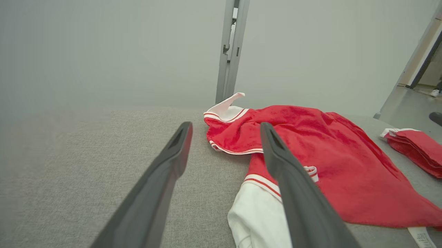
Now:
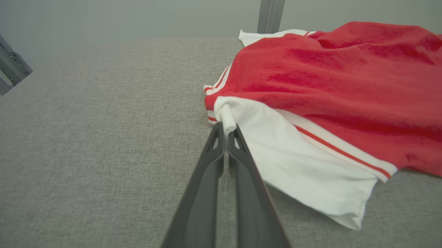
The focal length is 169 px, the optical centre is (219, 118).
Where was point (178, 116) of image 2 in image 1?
[136, 176]
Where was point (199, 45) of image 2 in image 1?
[161, 117]
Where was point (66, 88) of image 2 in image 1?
[41, 150]
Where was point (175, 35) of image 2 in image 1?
[144, 99]
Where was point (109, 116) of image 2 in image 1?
[79, 176]
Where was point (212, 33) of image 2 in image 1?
[178, 99]
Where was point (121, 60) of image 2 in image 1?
[93, 126]
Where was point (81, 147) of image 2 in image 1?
[53, 202]
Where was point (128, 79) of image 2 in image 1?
[98, 144]
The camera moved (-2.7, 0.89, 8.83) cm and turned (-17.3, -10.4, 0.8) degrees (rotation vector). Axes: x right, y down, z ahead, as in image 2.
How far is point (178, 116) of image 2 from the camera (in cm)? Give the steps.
In image 1: (136, 176)
Lens distortion: small
Without the rotation = (136, 176) rotated by (17.3, 10.4, -0.8) degrees = (175, 122)
Shift in y = 122 - 116 = 6 px, too small to triangulate
Estimated depth ≈ 17.6 cm
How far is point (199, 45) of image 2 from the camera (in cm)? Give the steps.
In image 1: (161, 117)
Lens distortion: small
Without the rotation = (161, 117) rotated by (17.3, 10.4, -0.8) degrees = (192, 66)
Shift in y = 66 - 45 = 21 px
Pixels from centre = 66 - 118 = -52 px
Depth = (focal length × move down - pixels from centre × move ahead) / shift = (169 × 0.89 - (-52) × 8.83) / 21 = (150.41 - (-459.16)) / 21 = 609.57 / 21 = 29.0 cm
